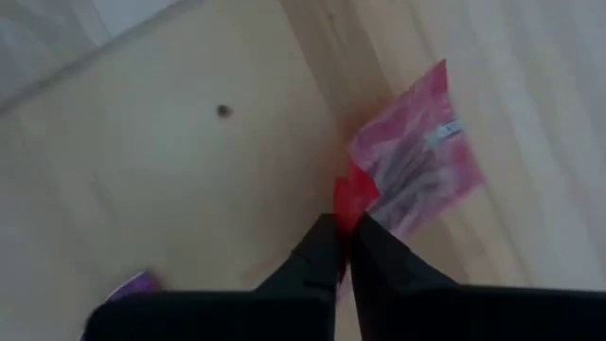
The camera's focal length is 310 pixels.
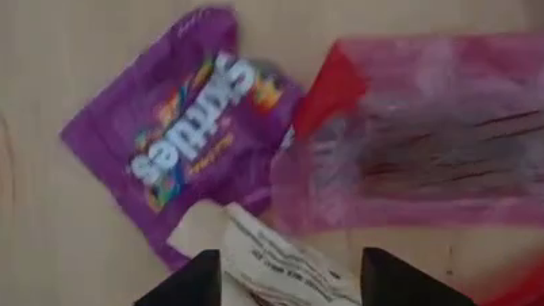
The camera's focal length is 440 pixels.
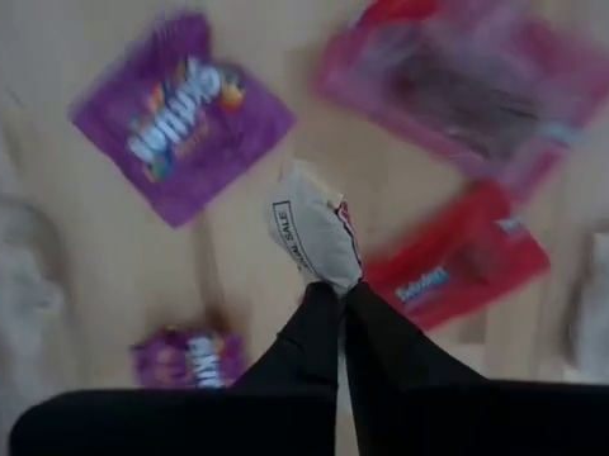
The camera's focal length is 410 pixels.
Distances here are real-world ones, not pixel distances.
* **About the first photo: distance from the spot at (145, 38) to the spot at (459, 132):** 14 cm
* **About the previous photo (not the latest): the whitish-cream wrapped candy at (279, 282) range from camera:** 16 cm
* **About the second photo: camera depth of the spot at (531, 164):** 15 cm
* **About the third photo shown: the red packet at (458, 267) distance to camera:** 20 cm
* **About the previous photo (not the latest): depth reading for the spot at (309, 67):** 16 cm
